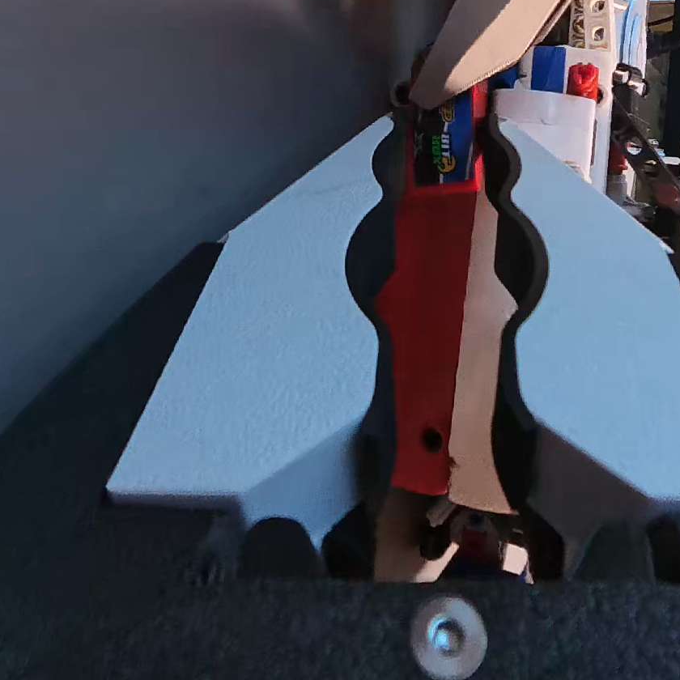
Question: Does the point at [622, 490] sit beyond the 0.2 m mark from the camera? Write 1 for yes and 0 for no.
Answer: 0

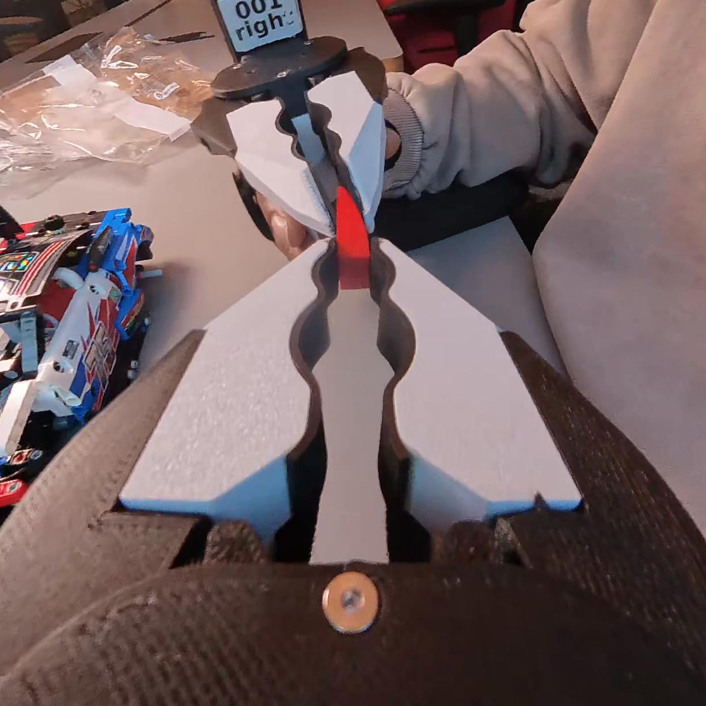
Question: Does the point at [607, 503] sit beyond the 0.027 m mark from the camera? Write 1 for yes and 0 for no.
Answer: 1

